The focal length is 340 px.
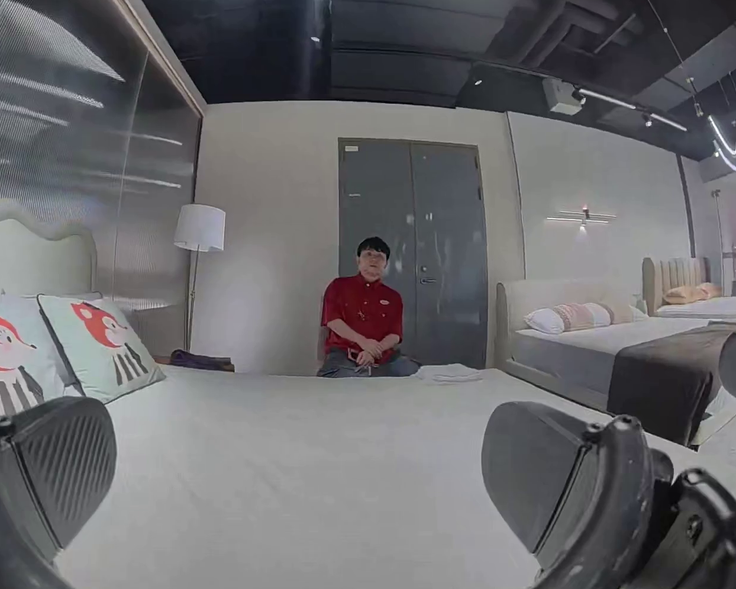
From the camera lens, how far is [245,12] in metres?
2.361

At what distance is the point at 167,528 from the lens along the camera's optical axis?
0.372 m

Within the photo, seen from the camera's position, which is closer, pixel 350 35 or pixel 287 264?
pixel 350 35

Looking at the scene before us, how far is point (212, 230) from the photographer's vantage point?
2137 millimetres

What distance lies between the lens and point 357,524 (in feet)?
1.551

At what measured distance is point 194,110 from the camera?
2631mm

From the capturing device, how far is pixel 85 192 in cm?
121.3

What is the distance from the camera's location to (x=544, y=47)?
2775 millimetres

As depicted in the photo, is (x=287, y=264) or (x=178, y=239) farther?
(x=287, y=264)

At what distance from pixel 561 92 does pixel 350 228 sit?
306.2 cm

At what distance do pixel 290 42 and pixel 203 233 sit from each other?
2527 millimetres

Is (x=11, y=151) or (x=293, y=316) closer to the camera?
(x=11, y=151)

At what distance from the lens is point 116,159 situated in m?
1.468

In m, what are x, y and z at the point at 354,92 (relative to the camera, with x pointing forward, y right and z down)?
(2.899, -0.069, -1.961)

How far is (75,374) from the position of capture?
2.355 feet

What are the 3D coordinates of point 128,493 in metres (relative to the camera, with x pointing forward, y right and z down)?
(0.423, -0.385, 0.369)

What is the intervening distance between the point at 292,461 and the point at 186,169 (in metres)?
2.822

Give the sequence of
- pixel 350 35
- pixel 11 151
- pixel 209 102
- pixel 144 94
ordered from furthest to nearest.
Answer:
pixel 209 102 > pixel 350 35 > pixel 144 94 > pixel 11 151

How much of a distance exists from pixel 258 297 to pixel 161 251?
94.9 centimetres

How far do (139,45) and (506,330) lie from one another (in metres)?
3.786

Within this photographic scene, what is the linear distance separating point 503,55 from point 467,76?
41.67 inches

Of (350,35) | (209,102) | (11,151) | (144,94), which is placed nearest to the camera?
(11,151)

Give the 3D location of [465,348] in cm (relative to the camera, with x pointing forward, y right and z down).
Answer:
(319.8, 94.5, 52.8)
